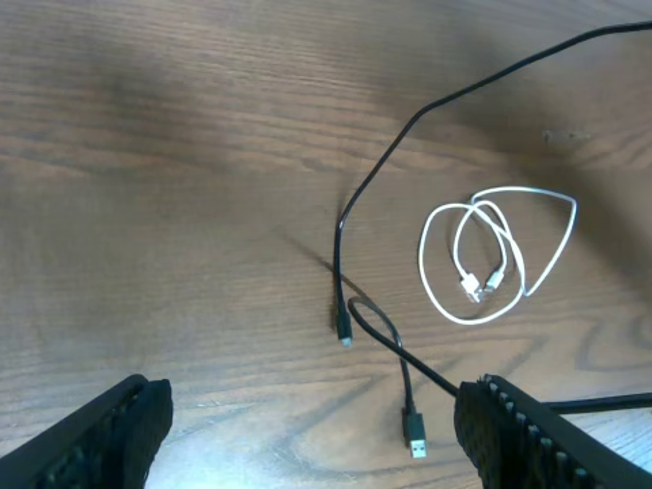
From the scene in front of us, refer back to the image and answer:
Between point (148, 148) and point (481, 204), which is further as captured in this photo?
point (481, 204)

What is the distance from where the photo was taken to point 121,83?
338mm

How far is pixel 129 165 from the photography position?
1.070 feet

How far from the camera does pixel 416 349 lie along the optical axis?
389mm

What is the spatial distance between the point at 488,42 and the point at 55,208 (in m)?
0.483

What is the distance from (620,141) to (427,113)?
0.996 feet

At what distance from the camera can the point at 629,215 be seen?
0.550 metres

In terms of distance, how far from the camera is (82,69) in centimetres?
32.8

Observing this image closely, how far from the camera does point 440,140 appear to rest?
1.487ft

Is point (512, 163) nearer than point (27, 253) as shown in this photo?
No

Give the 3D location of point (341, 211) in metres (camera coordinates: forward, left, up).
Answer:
(0.389, -0.013, 0.029)

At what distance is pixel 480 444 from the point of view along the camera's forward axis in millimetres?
95

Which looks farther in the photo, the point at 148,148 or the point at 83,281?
the point at 148,148

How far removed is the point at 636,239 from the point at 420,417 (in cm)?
38.1

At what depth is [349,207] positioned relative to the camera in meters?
0.388

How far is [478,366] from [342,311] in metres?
0.149

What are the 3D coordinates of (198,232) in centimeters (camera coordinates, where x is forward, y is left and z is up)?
(33.6, 9.7, 0.9)

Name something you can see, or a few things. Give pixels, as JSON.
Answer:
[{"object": "black cable", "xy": [337, 254]}, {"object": "white cable", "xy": [477, 285]}]
